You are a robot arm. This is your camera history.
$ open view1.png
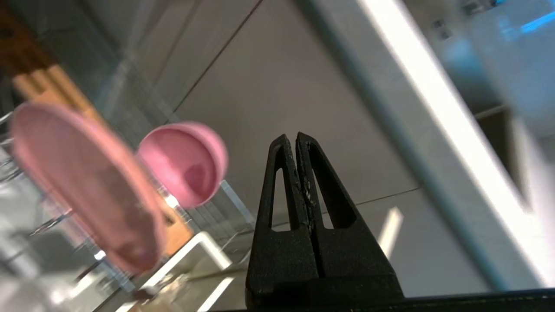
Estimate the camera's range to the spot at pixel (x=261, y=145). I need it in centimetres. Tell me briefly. It's about 47.7 cm away.
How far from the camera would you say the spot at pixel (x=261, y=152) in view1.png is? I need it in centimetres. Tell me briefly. Roughly 48.5 cm from the viewpoint.
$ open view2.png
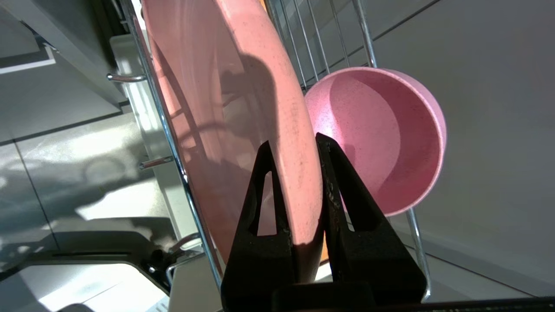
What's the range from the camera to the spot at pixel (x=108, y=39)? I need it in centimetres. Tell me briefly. Around 51.4 cm.
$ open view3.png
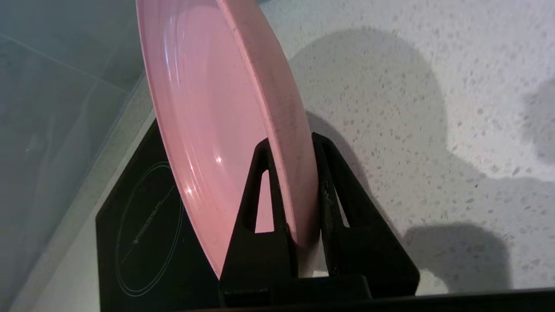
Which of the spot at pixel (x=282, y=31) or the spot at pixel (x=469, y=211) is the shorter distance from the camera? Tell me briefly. The spot at pixel (x=469, y=211), by the look of it.
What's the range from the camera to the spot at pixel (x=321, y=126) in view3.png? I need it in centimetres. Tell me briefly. Close to 27.1 cm.
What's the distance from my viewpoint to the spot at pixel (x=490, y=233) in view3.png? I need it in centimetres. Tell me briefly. It's about 16.0 cm away.
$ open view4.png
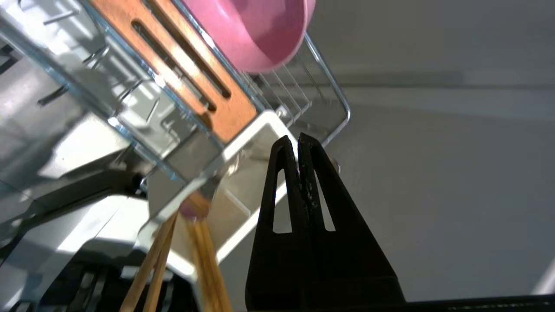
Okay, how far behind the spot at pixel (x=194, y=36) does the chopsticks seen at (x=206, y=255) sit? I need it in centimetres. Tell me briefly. Roughly 5.4 cm.
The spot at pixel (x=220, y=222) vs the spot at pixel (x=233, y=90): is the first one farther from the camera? yep
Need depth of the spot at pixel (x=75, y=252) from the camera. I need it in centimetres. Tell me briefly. It's roughly 52.1 cm from the lens.
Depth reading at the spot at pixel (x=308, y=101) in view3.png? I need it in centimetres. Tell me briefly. Depth: 29.2 cm.
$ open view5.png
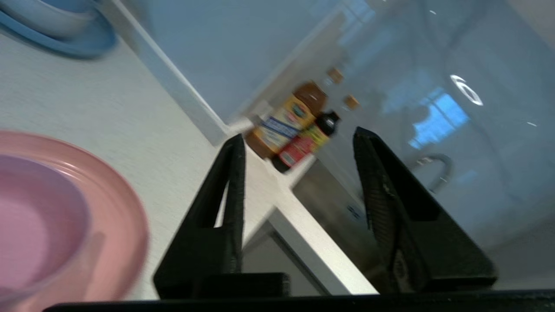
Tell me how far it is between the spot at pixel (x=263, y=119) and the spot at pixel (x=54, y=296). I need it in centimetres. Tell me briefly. It comes to 48.4 cm.
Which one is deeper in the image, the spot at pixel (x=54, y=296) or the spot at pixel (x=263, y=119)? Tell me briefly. The spot at pixel (x=263, y=119) is farther.
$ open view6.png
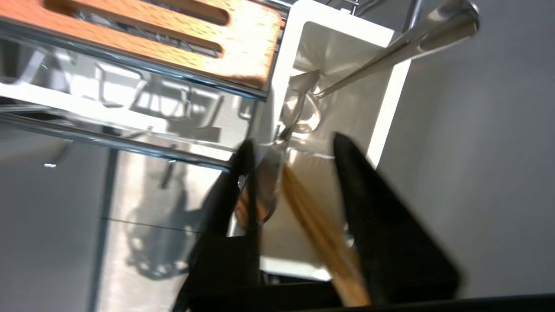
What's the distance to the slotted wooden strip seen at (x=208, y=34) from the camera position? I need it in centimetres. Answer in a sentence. The slotted wooden strip seen at (x=208, y=34) sits about 15.6 cm away.
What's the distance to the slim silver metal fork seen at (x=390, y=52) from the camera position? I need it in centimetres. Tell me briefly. I'd say 14.5 cm.
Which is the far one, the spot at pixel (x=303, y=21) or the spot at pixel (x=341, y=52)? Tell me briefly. The spot at pixel (x=341, y=52) is deeper.
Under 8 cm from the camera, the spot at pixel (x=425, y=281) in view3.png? nope
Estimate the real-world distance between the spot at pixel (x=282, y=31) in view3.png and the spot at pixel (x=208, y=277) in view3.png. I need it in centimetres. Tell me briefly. approx 30.9 cm
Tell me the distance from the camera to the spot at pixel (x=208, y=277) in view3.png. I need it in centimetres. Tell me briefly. Maybe 30.0 cm.
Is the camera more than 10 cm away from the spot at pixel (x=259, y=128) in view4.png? yep
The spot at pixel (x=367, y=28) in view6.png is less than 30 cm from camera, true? yep
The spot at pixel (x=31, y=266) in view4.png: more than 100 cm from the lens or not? nope
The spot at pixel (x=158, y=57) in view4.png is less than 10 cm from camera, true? nope
